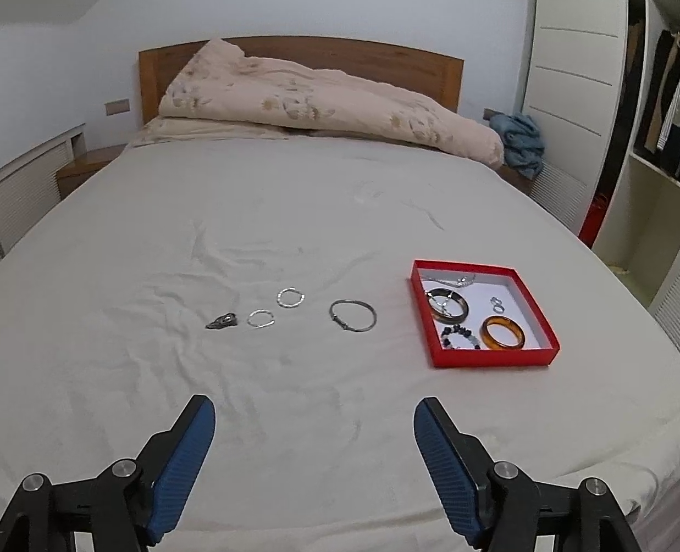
Estimate how far from the lens the point at (491,484) is. (in centimeters) Reply in plain English.
Depth: 6.7 centimetres.

Estimate how far from the lens the point at (415,531) is. (in centimeters) Reply in plain English.
Depth: 24.0 centimetres.

Estimate how far from the lens the point at (328,157) is. (in centimeters) Reply in plain English.
Depth: 116.3 centimetres.

Estimate how far from the lens the point at (106,304) is. (in centimeters) Reply in plain English.
Depth: 44.8 centimetres.

Estimate how far from the lens the point at (481,45) is. (in centimeters) Reply in plain English.
Depth: 158.0 centimetres.

